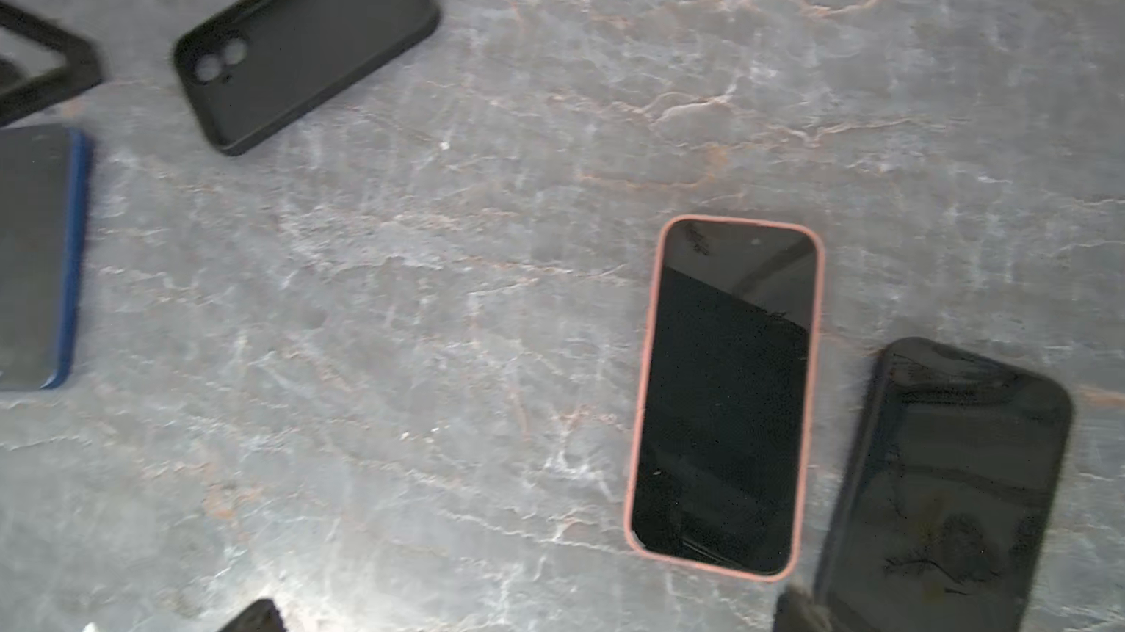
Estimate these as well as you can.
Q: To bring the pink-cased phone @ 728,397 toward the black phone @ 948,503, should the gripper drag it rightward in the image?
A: yes
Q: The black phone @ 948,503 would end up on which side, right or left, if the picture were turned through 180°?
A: left
